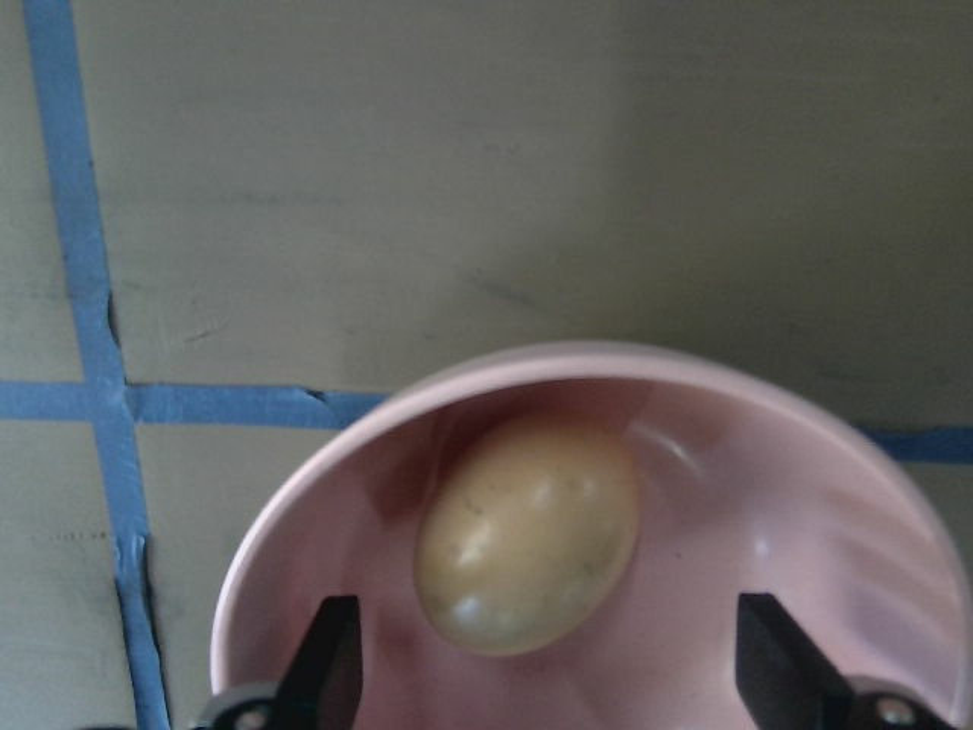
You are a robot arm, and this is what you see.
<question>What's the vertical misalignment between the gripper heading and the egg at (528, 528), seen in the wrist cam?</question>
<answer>up 28mm</answer>
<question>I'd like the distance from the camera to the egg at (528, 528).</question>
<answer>138mm</answer>
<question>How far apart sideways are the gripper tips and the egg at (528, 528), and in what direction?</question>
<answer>left 5mm</answer>
